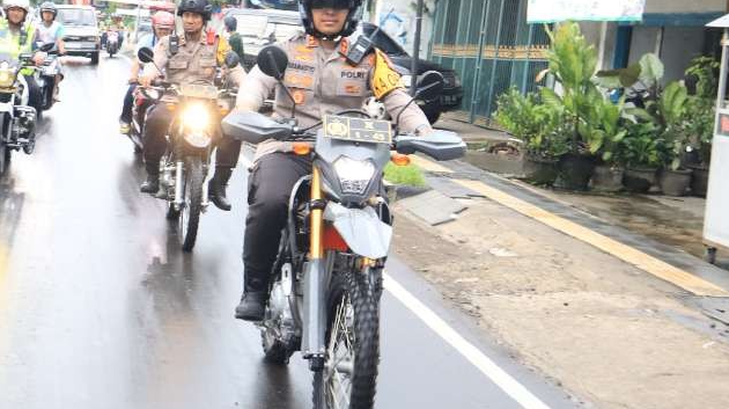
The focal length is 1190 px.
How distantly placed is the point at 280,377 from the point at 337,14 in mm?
1723

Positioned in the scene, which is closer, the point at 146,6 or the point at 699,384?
the point at 699,384

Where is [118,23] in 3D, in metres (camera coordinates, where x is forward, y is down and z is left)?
(67.70, -10.41, 14.17)

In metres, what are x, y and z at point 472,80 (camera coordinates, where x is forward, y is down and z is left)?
(24.31, -2.51, -2.18)

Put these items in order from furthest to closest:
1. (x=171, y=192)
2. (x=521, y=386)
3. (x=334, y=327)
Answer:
(x=171, y=192) → (x=521, y=386) → (x=334, y=327)

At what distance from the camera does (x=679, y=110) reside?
1378 centimetres

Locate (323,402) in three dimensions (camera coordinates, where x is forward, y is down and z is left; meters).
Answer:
(4.63, 0.76, 0.16)

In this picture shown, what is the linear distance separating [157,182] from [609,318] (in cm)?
390

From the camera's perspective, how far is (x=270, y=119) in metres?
4.97

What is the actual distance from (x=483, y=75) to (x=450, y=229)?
13.1m

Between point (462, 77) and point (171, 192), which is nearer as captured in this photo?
point (171, 192)

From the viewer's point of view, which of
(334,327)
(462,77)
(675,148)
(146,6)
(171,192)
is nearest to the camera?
(334,327)

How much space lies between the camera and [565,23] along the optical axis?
13990 millimetres

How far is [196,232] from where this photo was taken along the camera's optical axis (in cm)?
842

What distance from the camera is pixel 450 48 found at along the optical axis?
86.6 ft

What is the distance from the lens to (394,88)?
551cm

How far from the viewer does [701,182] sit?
14293 millimetres

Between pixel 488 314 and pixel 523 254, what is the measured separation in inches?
80.0

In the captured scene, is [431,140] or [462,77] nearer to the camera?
[431,140]

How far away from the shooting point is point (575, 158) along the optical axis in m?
13.7

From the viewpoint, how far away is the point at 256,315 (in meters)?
5.47

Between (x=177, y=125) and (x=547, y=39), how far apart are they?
492 inches

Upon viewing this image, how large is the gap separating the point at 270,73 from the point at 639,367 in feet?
9.31
